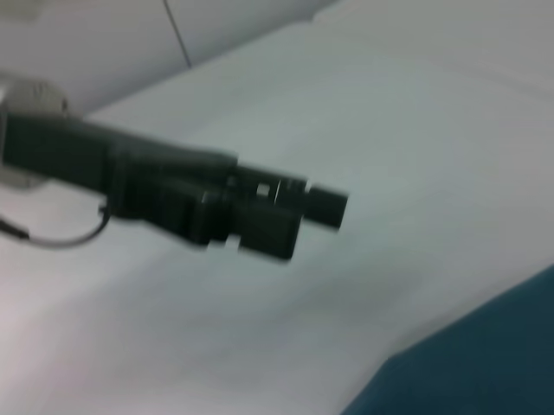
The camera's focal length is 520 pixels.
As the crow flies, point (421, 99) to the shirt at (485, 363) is 28 centimetres.
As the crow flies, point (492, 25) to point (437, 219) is 31 centimetres.
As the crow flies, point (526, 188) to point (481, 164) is 4 centimetres.
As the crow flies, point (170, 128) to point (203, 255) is 24 centimetres.
